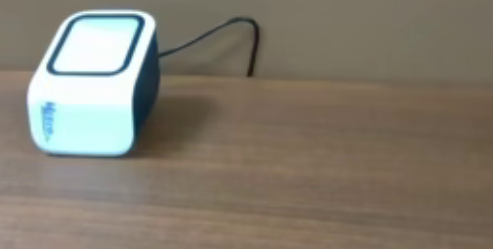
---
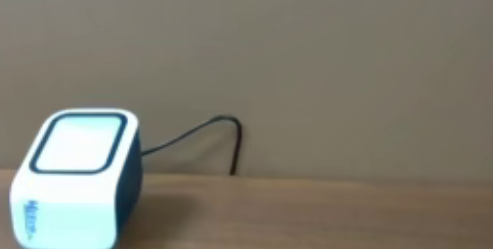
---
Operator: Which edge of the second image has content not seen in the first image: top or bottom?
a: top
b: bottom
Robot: a
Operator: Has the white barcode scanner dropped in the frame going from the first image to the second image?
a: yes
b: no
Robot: a
